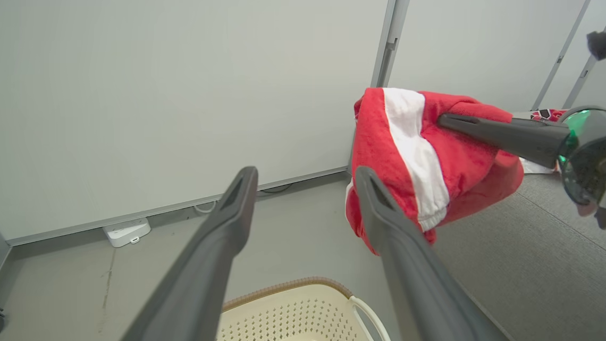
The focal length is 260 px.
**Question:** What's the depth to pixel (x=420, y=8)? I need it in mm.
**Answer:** 698 millimetres

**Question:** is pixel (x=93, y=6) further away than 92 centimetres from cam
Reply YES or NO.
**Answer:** NO

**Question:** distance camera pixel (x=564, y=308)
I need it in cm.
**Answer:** 33.8 centimetres

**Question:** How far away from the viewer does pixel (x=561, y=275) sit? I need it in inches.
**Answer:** 13.4 inches

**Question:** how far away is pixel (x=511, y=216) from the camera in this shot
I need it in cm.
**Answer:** 40.1 centimetres

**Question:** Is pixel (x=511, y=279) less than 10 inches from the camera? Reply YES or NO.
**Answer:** NO

